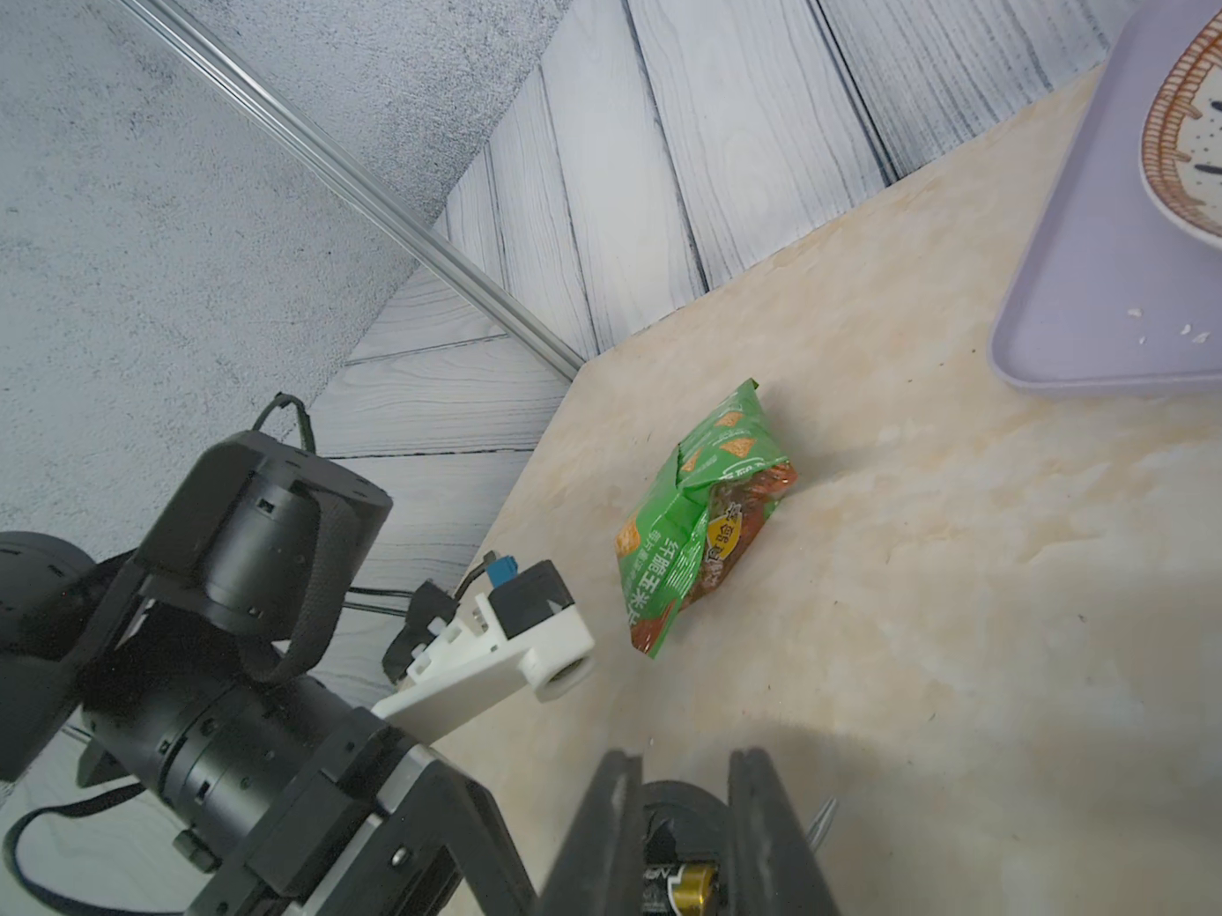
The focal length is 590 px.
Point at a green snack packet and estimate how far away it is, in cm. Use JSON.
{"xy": [724, 477], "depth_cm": 27.3}
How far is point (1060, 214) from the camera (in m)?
0.282
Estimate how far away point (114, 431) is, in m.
0.593
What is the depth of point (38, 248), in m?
0.570
